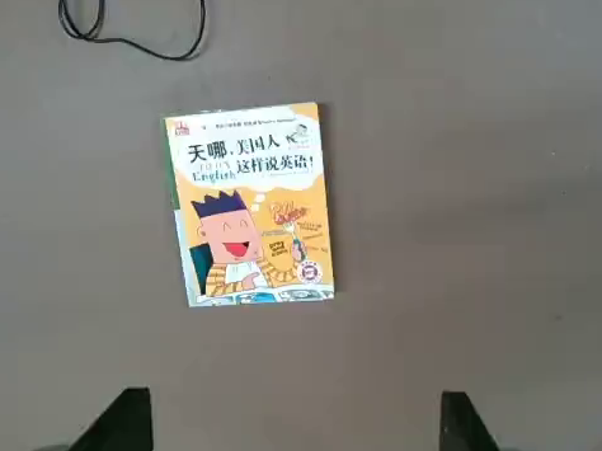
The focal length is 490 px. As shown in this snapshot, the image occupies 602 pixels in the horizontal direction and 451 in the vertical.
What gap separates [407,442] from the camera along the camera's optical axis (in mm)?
687

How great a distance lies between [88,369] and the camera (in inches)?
27.67

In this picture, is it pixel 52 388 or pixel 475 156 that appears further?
pixel 52 388

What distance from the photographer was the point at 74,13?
0.593 metres

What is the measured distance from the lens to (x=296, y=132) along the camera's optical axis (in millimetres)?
573

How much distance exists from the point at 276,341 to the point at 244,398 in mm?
102

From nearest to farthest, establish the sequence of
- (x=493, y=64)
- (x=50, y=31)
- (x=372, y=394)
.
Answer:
(x=493, y=64), (x=50, y=31), (x=372, y=394)

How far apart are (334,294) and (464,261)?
6.73 inches

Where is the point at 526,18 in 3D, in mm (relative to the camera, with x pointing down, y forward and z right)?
(-232, 543, 252)

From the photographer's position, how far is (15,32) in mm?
604

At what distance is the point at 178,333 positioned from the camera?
2.219 ft

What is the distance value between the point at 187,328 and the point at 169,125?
27.2cm

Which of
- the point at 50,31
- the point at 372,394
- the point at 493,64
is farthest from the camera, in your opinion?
the point at 372,394

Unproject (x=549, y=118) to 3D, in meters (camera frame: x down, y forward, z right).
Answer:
(-0.125, 0.565, 0.291)

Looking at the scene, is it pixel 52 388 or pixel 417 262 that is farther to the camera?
pixel 52 388

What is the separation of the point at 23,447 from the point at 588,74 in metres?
0.922

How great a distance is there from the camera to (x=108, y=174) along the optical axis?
63.4cm

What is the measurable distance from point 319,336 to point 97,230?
32.2 cm

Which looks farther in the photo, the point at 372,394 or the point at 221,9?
the point at 372,394

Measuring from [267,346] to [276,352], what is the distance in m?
0.015

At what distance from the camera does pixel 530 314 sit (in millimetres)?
625

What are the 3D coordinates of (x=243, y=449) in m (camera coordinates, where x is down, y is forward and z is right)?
(0.326, 0.712, -0.084)

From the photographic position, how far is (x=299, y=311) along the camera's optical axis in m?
0.652
